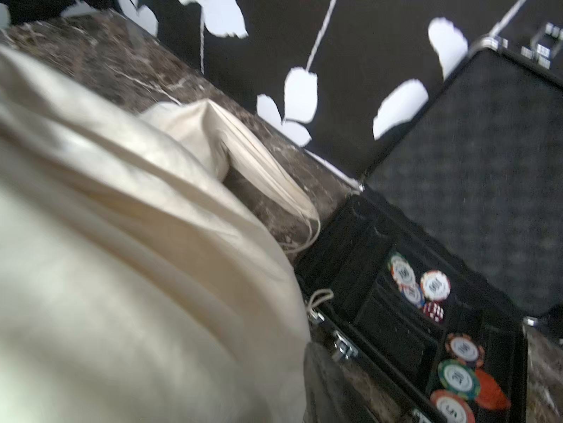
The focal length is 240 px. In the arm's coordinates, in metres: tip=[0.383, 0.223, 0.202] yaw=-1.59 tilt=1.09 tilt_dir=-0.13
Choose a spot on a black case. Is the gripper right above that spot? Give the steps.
Black case: at (504, 119)
Where the gripper would land: (214, 377)
Gap right in the picture ~ 0.289 m
Gap up in the picture ~ 0.230 m
Picture right, in the arm's axes = (cos(yaw), sin(yaw)) = (cos(-1.59), sin(-1.59)) = (-0.019, -1.000)
Picture up, in the arm's axes = (-sin(yaw), cos(yaw)) = (1.000, -0.019)
Move = gap right * picture right + gap up * picture up = 0.289 * (-0.019, -1.000) + 0.230 * (1.000, -0.019) = (0.225, -0.293) m
Target = tip + move = (0.383, 0.223) + (0.225, -0.293) = (0.608, -0.070) m
Length of the move = sqrt(0.225**2 + (-0.293)**2) = 0.369 m
Lined up (within 0.02 m)? 0.369 >= 0.02, so no
